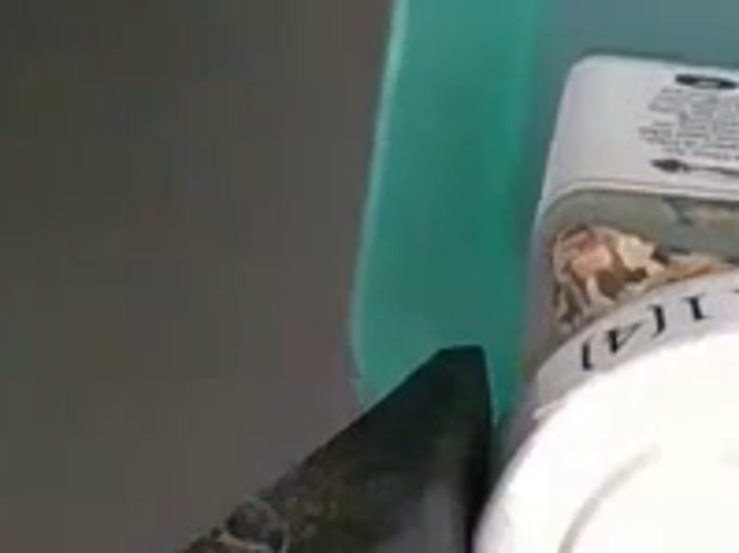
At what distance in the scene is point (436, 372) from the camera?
10.0 cm

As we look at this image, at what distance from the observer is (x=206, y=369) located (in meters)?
0.244

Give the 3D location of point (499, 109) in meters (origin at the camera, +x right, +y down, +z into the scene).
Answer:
(0.022, -0.028, 0.201)

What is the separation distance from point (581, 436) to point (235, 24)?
0.163 meters

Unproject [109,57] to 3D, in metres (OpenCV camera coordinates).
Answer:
(-0.047, -0.042, 0.244)

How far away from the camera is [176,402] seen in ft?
0.811

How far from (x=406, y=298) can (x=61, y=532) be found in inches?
4.57

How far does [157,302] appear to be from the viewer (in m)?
0.246

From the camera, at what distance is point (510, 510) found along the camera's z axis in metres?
0.090

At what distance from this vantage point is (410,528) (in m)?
0.079

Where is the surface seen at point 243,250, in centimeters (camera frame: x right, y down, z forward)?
(-2.2, -0.5, 24.0)

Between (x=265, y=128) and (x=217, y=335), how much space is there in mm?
41

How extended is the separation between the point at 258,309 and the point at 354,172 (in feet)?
0.106

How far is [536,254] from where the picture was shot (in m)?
0.118

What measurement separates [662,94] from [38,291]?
147 mm

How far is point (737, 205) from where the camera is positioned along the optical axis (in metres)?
0.107

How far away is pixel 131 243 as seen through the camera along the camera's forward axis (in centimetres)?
24.6
